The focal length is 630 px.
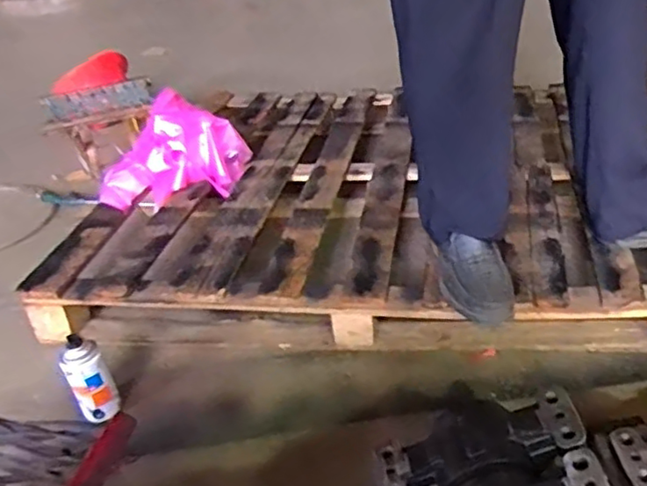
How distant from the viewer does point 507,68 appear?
0.851 m

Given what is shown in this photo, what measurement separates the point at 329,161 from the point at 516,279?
24.39 inches

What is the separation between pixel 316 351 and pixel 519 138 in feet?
2.528

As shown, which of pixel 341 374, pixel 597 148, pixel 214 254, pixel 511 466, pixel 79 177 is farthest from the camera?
pixel 79 177

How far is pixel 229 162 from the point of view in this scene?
1542 millimetres

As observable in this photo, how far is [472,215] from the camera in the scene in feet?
3.376

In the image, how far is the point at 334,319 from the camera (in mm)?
1103

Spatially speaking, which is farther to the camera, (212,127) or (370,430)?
(212,127)

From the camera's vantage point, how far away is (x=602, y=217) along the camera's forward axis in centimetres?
102.1

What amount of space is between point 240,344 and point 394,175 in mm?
514

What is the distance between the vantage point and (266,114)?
6.217ft

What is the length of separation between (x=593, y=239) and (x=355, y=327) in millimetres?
459

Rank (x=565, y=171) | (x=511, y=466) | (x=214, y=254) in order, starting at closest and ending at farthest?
(x=511, y=466), (x=214, y=254), (x=565, y=171)

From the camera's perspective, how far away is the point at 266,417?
3.414 feet

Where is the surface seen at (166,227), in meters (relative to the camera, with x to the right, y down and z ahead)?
(-0.313, -0.033, 1.335)

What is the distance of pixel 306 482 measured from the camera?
3.036 feet

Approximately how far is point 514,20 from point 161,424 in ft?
2.667

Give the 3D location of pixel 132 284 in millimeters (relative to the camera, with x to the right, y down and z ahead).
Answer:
(-342, 75, 1202)

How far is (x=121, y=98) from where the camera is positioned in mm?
1753

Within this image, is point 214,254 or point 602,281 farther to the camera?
point 214,254

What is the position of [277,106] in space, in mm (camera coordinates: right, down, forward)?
(-127, -413, 1929)

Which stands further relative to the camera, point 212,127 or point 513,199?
point 212,127

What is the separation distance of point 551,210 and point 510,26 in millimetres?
494
